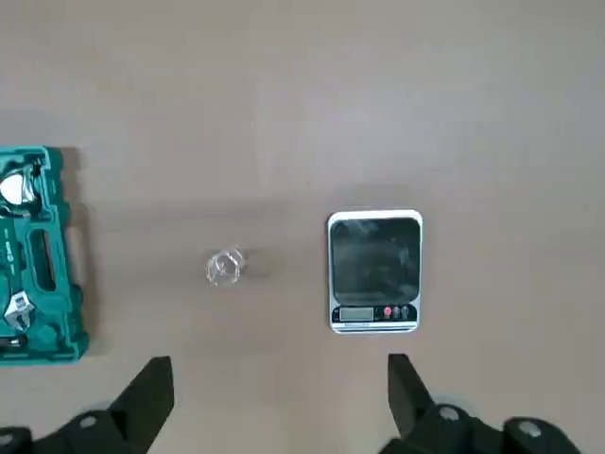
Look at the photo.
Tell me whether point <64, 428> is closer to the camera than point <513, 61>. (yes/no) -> Yes
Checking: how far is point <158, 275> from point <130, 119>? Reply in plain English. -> Roughly 25.4 centimeters.
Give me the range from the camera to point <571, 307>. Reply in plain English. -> It's roughly 61.3 centimeters from the lens.
